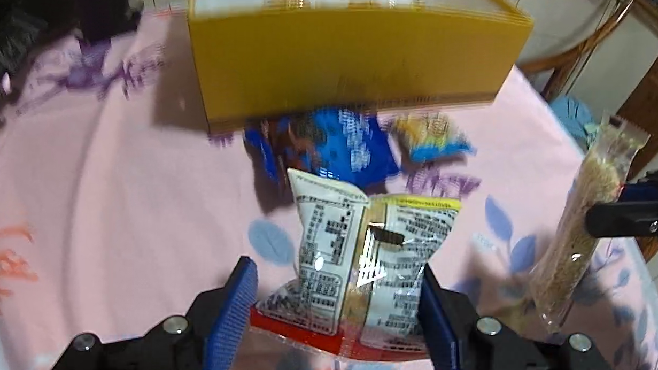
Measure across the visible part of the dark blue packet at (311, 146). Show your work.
True size ≈ 11.8 cm
Endpoints: (248, 143), (390, 150)
Size in pixels = √((390 - 248)² + (150 - 143)²) = 142 px
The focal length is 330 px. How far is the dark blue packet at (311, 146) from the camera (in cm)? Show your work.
Distance = focal length · true size / size in pixels = 330 · 11.8 / 142 = 27.4 cm
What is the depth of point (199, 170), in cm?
26.1
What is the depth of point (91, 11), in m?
0.337
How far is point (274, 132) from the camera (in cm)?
26.5
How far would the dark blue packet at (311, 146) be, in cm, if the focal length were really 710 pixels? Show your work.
Distance = focal length · true size / size in pixels = 710 · 11.8 / 142 = 59.0 cm
